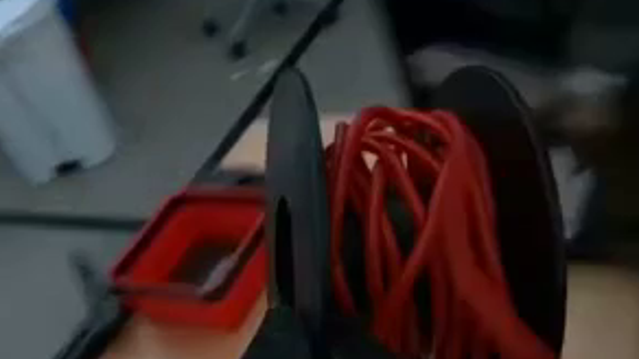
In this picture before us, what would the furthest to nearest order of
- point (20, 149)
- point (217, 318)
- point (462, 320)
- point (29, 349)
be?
point (20, 149)
point (29, 349)
point (217, 318)
point (462, 320)

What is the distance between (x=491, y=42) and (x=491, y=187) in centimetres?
3.1

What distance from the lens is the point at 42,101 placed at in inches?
95.73

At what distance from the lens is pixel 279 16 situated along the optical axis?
316.9 cm

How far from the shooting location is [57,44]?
238.7 centimetres

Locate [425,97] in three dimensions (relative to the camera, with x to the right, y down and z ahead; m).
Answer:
(0.024, -0.018, 0.165)

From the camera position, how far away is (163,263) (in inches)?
22.77

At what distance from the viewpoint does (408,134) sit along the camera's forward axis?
0.424 feet

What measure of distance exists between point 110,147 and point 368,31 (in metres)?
1.078

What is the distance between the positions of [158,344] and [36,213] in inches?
85.25

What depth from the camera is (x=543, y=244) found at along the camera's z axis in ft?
0.395

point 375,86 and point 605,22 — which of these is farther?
point 375,86

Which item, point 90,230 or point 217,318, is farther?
point 90,230

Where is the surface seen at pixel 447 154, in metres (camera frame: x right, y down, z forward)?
(0.022, -0.004, 0.126)

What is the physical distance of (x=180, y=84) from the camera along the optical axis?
2974 mm

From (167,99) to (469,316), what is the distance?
9.432ft

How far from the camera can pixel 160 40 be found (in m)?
3.447
